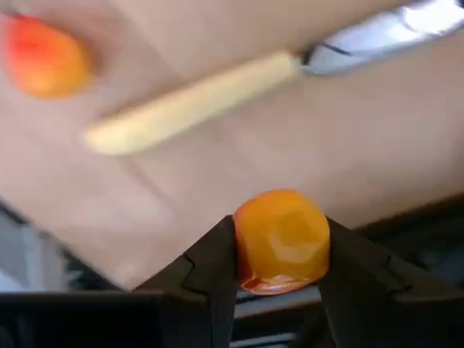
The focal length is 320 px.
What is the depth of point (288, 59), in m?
0.12
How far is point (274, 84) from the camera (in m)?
0.12
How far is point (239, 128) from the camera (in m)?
0.14
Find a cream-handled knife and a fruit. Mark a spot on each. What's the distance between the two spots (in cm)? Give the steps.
Cream-handled knife: at (423, 20), depth ≈ 9.8 cm
Fruit: at (281, 223), depth ≈ 8.2 cm
Difference in the image plane ≈ 7.6 cm
Depth difference = 9.8 - 8.2 = 1.6 cm
Total distance = sqrt(difference in the image plane^2 + depth difference^2) = sqrt(7.6^2 + 1.6^2) = 7.8 cm
